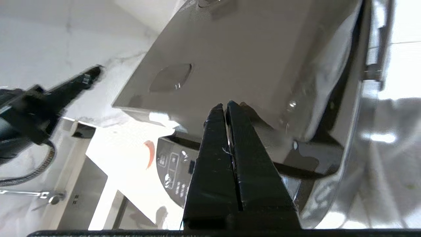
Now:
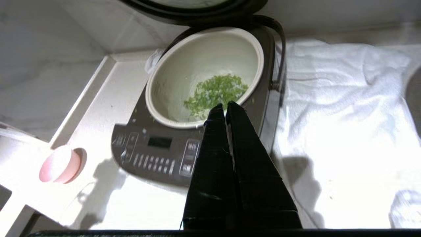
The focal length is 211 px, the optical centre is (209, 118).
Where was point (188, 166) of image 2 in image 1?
hidden
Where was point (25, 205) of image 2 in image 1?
[117, 190]
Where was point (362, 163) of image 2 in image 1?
out of view
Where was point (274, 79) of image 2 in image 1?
[371, 61]
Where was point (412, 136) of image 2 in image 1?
out of view
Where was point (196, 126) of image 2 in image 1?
hidden
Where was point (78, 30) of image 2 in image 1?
[131, 22]
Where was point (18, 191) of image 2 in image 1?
[112, 176]
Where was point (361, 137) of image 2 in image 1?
out of view
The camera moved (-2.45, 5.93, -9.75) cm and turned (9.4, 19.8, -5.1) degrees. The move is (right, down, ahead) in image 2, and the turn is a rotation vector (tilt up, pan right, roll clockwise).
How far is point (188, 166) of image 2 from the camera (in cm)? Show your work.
Same point in image 1: hidden, so can't triangulate
Depth by eye ≈ 27.9 cm
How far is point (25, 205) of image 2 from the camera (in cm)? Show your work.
Same point in image 1: (117, 190)
Lens distortion: small
With the camera's turn undone = (117, 190) rotated by (-9.4, -19.8, 5.1) degrees = (-16, 243)
Shift in x = -16 - 25 = -41 px
Pixels from centre = -16 - 209 = -225 px
Depth = (focal length * move right - pixels from centre * move ahead) / shift = (211 * (-2.45) - (-225) * (-9.75)) / (-41) = (-516.95 - 2193.75) / (-41) = -2710.7 / (-41) = 66.1 cm
